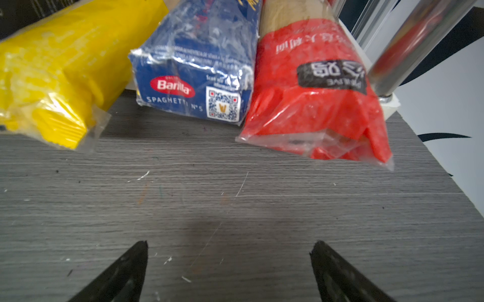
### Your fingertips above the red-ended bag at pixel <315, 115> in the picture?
no

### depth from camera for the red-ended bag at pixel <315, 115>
8.2 centimeters

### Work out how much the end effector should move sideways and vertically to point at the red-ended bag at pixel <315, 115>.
4.2 centimeters right / 6.6 centimeters up

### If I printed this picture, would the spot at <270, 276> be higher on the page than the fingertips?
no

